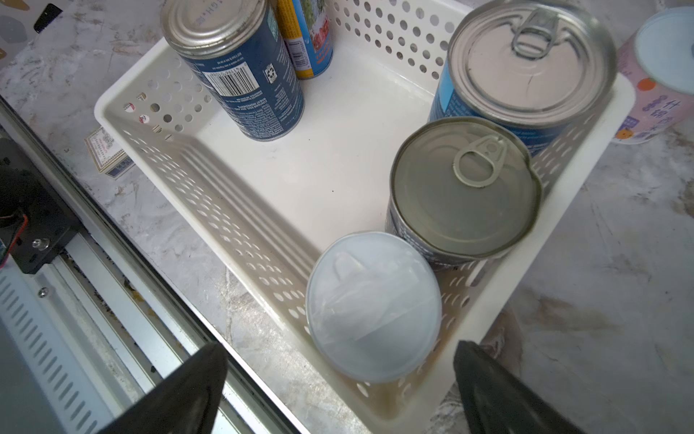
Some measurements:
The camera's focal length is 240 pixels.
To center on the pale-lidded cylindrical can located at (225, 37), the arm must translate left.
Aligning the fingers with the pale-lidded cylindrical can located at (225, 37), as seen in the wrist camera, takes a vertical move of 4.6 inches up.
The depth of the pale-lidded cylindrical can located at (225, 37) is 6.9 inches.
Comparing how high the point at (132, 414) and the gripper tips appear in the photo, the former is lower.
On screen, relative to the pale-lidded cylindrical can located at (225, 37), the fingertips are lower.
